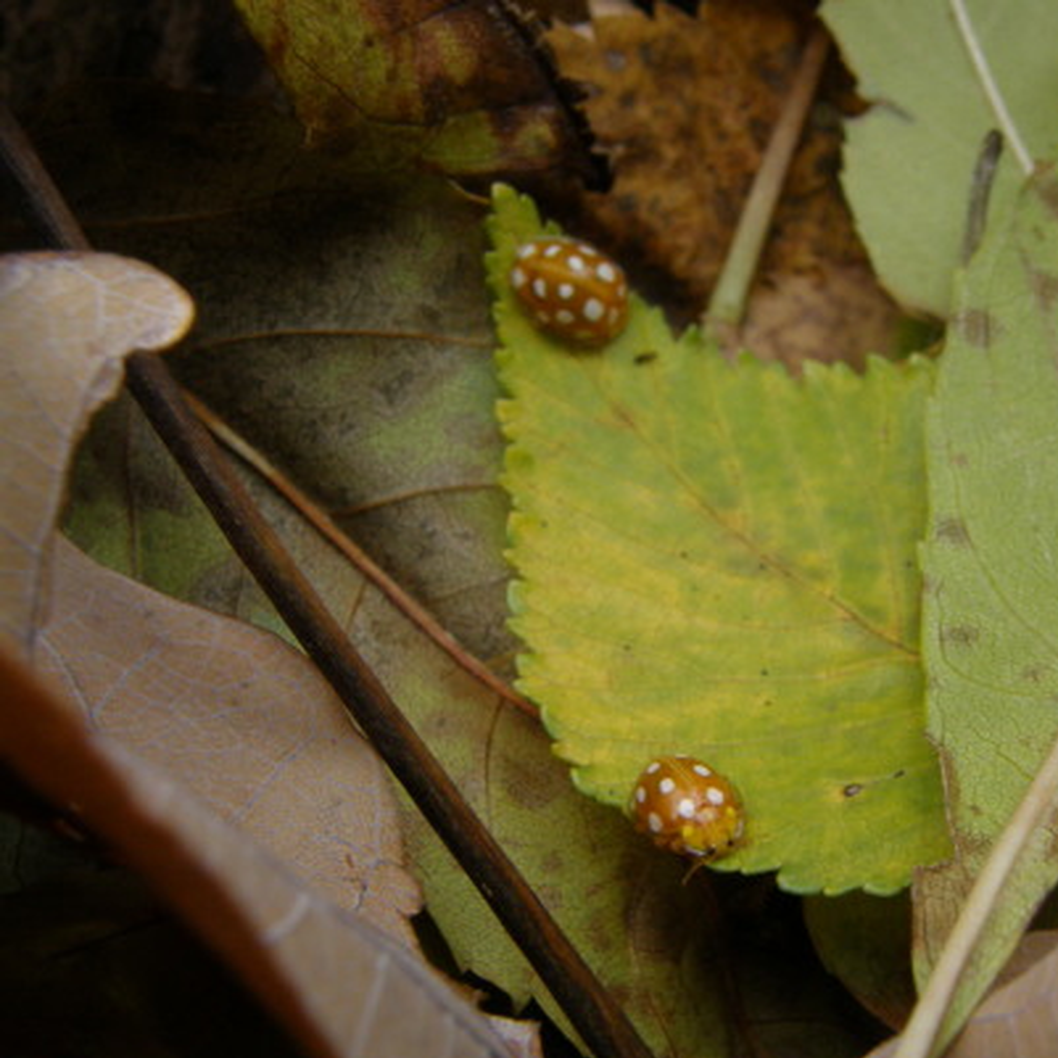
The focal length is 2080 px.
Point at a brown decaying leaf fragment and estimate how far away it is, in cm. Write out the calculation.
Location: (233, 732)
Edge pixels: (54, 573), (418, 890)
Size in pixels = sqrt((418 - 54)**2 + (890 - 573)**2) = 483 px
Actual size ~ 2.0 cm
Depth = focal length * actual size / size in pixels = 2080 * 2.0 / 483 = 8.6 cm
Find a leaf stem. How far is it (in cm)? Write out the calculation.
Location: (766, 193)
Edge pixels: (713, 339), (824, 27)
Size in pixels = sqrt((824 - 713)**2 + (339 - 27)**2) = 331 px
Actual size ~ 1.9 cm
Depth = focal length * actual size / size in pixels = 2080 * 1.9 / 331 = 11.9 cm
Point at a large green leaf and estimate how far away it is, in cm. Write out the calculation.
Location: (724, 581)
Edge pixels: (502, 191), (893, 887)
Size in pixels = sqrt((893 - 502)**2 + (887 - 191)**2) = 798 px
Actual size ~ 3.8 cm
Depth = focal length * actual size / size in pixels = 2080 * 3.8 / 798 = 9.9 cm
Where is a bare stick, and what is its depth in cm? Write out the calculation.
Location: (357, 555)
Edge pixels: (183, 394), (536, 716)
Size in pixels = sqrt((536 - 183)**2 + (716 - 394)**2) = 478 px
Actual size ~ 2.3 cm
Depth = focal length * actual size / size in pixels = 2080 * 2.3 / 478 = 10.0 cm
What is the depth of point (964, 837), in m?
0.089
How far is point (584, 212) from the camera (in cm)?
11.4
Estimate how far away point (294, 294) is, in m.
0.103
